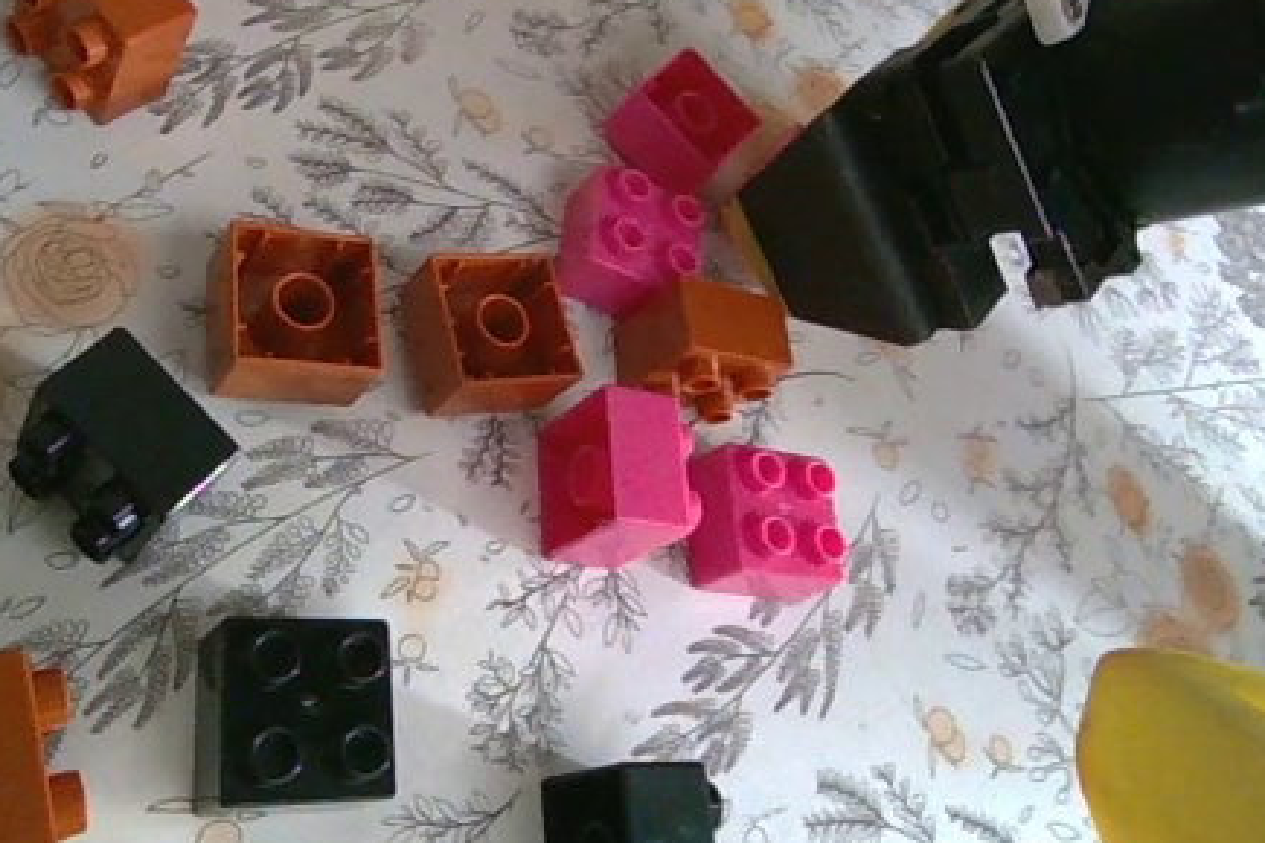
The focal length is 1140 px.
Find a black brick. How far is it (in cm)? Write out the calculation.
Pixel: (295, 707)
Opposite edges: (295, 617), (295, 803)
Apparent size = 803 - 617 = 186 px
True size ≈ 3.1 cm
Depth = focal length * true size / apparent size = 1140 * 3.1 / 186 = 19.0 cm
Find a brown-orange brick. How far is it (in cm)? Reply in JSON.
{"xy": [300, 306], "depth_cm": 23.7}
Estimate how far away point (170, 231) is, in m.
0.249
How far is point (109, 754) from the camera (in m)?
0.198
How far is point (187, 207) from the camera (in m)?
0.253
